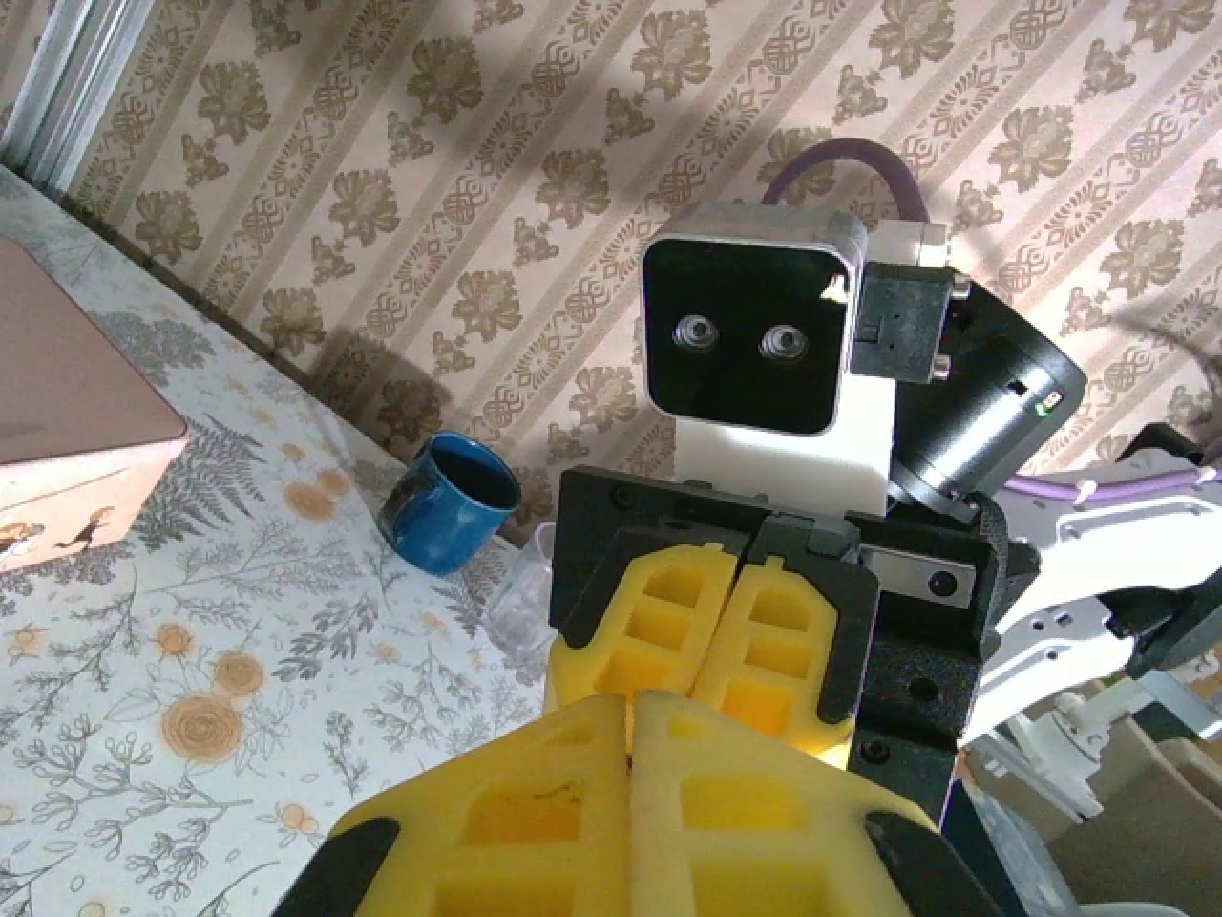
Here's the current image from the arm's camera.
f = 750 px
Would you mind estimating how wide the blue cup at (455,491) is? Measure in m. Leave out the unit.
0.114
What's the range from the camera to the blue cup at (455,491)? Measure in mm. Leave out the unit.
555
